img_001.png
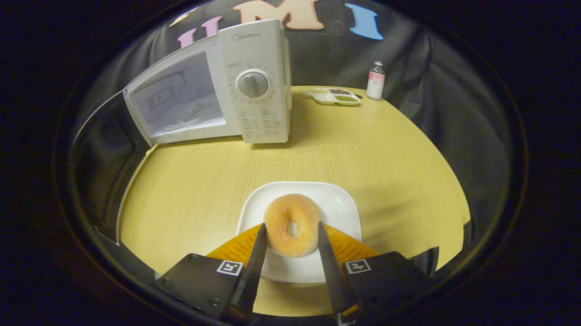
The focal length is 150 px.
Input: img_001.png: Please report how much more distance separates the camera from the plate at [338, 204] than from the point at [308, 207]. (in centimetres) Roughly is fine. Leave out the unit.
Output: 3
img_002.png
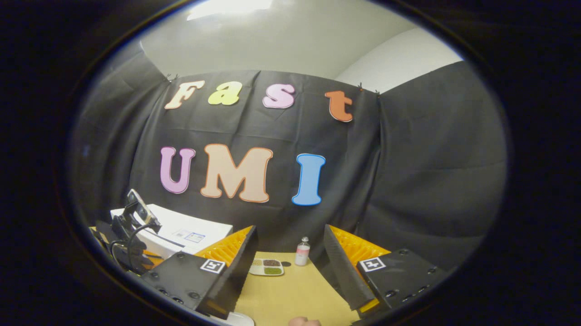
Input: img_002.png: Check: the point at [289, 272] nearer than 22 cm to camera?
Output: no
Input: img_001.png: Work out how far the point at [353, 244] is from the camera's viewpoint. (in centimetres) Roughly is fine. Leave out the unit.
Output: 9
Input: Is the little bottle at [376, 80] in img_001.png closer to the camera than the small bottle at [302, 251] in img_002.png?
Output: yes
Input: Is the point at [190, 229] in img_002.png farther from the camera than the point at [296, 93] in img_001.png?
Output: no
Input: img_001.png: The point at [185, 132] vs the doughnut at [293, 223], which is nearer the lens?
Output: doughnut at [293, 223]
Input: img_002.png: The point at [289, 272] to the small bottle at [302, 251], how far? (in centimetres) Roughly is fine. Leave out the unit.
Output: 14
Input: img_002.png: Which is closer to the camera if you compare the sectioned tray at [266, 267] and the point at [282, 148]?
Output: sectioned tray at [266, 267]
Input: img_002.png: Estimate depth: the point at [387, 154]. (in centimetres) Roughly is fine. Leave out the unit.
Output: 72
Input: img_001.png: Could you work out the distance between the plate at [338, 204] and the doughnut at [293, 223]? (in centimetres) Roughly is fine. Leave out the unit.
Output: 7
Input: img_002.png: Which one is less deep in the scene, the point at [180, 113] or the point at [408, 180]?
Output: point at [408, 180]
